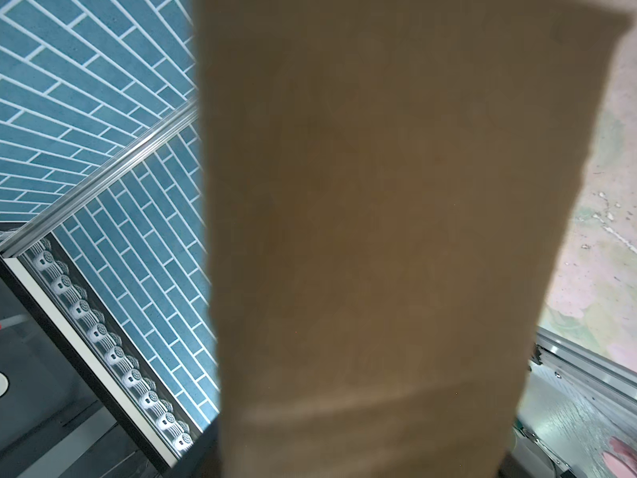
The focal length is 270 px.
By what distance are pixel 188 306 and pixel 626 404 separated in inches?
35.66

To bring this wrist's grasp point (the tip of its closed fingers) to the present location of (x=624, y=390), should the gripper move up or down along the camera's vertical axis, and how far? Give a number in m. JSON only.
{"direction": "down", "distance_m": 0.094}

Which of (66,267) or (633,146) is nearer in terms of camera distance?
(633,146)

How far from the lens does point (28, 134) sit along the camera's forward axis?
1.900 ft

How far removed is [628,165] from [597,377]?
0.273m

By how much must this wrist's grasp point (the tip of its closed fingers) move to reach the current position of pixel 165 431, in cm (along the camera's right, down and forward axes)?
(-47.0, 49.5, 74.3)

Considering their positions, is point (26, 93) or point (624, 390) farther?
point (26, 93)

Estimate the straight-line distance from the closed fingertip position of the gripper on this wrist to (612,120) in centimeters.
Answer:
20.4

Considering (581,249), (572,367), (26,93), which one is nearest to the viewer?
(581,249)

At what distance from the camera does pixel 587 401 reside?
0.327m

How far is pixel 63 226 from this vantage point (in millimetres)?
823

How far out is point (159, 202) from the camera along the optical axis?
811mm

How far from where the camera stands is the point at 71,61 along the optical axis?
0.513 metres

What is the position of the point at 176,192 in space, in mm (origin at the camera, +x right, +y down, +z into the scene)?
(-400, -120, 809)

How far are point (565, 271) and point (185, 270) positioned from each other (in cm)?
84.7

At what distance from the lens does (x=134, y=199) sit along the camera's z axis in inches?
31.98

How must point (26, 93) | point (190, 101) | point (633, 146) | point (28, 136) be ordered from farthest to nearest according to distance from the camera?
point (190, 101)
point (28, 136)
point (26, 93)
point (633, 146)

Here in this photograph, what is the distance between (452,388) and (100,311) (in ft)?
3.303

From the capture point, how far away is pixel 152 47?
584 millimetres

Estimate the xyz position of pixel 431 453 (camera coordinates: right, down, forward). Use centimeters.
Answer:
(3.7, 6.6, 8.3)

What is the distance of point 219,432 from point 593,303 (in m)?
0.321

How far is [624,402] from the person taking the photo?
25.9 cm

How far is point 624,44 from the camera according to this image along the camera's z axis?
122 millimetres

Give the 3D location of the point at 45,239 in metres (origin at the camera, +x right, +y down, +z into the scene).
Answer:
(-0.765, 0.002, 0.826)

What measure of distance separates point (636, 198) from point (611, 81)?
0.069 metres

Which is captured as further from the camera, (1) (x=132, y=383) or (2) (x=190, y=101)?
(1) (x=132, y=383)

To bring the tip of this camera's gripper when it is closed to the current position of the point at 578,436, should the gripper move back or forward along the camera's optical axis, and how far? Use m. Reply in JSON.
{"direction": "forward", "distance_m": 0.333}
